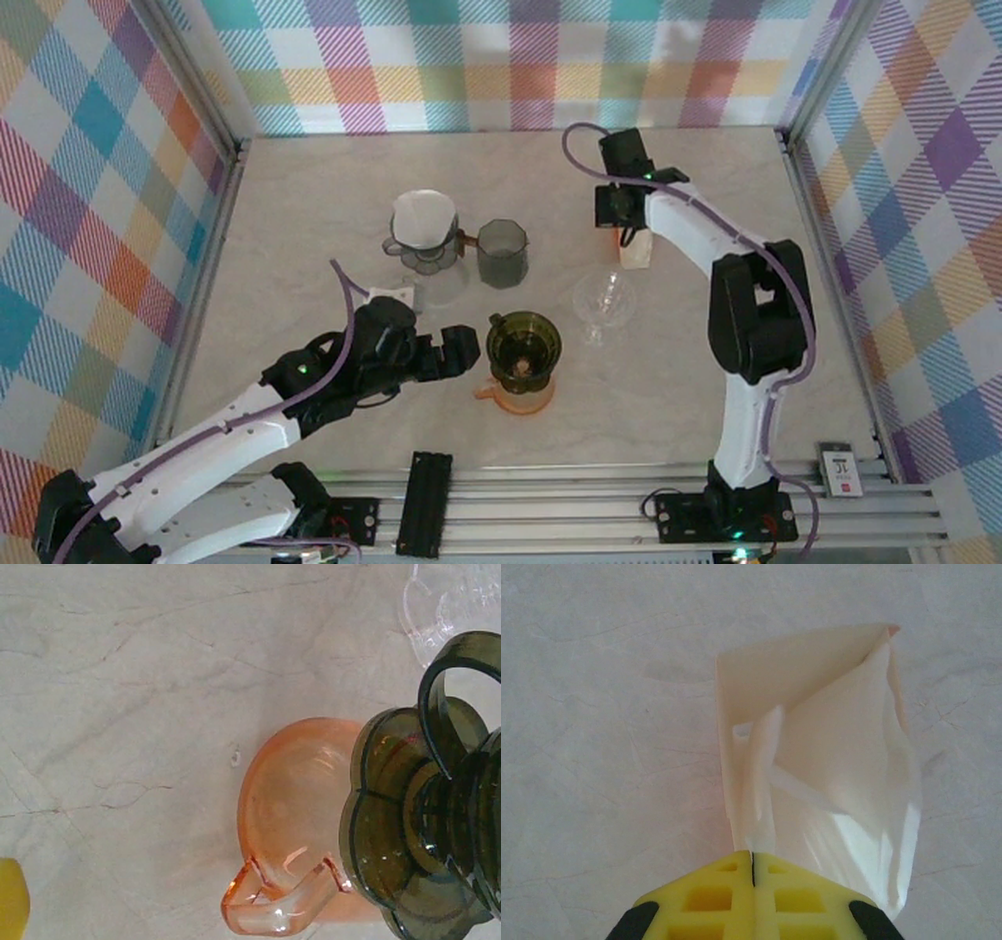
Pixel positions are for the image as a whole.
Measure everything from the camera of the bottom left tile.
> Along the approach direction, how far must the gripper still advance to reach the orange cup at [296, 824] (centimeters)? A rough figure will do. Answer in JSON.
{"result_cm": 14}
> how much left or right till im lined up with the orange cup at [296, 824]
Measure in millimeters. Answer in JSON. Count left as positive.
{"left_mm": -14}
